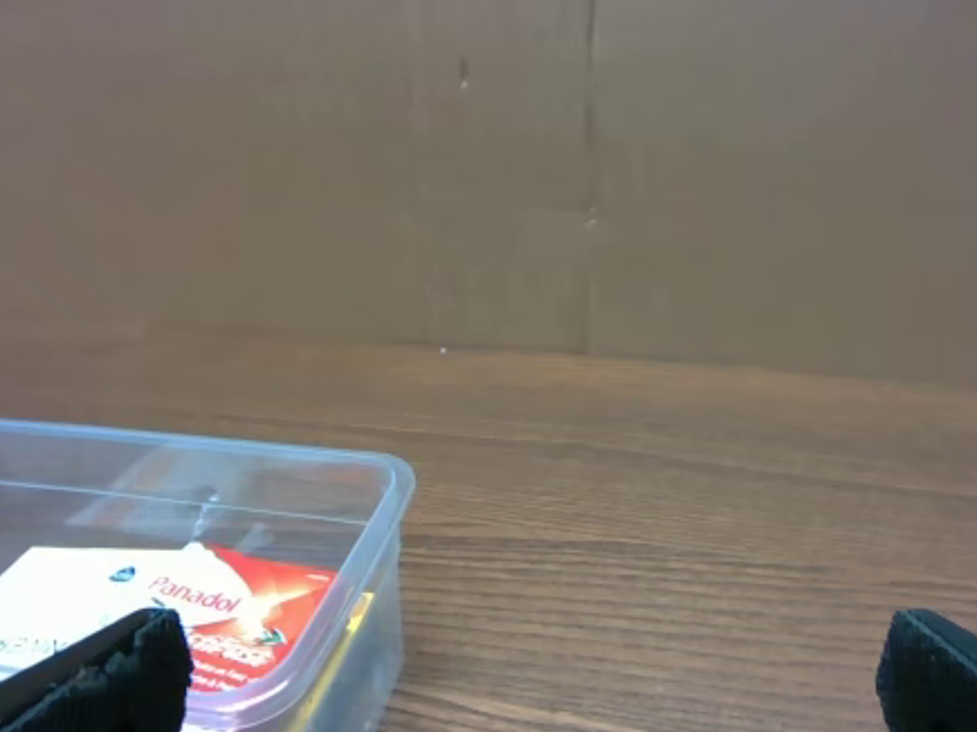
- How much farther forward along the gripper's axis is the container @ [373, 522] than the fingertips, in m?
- 0.141 m.
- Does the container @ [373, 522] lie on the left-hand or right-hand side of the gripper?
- Left.
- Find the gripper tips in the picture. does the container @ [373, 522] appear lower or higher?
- Higher.
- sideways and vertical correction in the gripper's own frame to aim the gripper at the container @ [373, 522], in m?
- Left: 0.053 m and down: 0.080 m.
